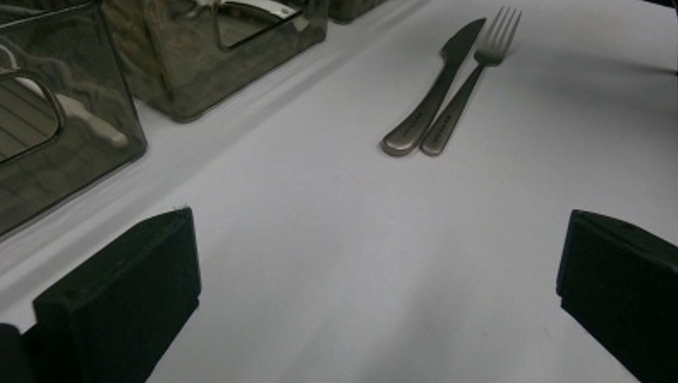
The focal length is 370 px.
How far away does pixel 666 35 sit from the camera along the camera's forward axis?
0.376m

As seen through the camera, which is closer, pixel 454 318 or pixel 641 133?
pixel 454 318

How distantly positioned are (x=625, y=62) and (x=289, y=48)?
0.979 ft

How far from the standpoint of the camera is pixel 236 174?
0.651ft

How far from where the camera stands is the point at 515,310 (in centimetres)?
16.0

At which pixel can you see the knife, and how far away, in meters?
[433,88], 0.264 meters

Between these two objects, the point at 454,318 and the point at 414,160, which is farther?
the point at 414,160

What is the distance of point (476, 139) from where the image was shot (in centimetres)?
23.7

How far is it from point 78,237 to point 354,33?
0.254 m

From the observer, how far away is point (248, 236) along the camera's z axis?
17.3cm

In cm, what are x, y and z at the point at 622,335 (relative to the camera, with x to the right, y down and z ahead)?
(5.2, 2.7, 6.7)

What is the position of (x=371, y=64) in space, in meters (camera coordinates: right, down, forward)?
(0.025, -0.098, 0.288)

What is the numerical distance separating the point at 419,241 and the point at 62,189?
16.7cm

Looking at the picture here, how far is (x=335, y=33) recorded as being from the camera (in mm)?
316

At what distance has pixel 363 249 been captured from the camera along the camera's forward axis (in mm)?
174

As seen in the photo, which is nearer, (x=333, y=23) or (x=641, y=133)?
(x=641, y=133)

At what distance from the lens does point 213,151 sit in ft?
0.685

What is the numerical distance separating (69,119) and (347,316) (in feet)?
0.471
